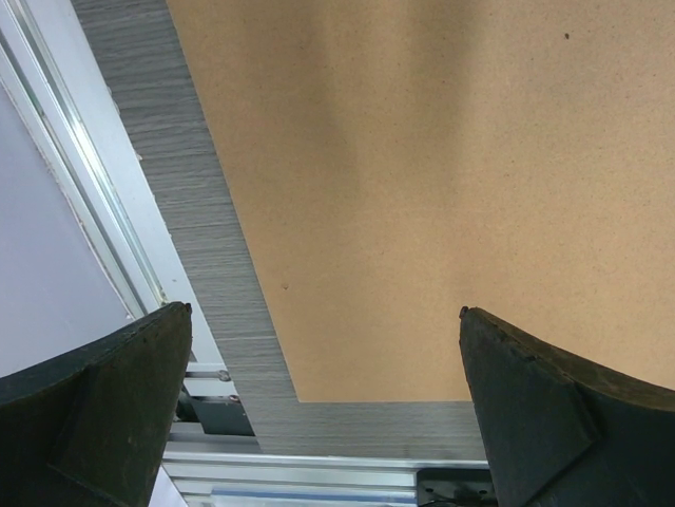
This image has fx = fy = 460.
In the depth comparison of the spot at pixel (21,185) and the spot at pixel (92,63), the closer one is the spot at pixel (92,63).
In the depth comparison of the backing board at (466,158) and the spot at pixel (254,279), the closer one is the backing board at (466,158).
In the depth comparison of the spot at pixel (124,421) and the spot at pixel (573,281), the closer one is the spot at pixel (124,421).
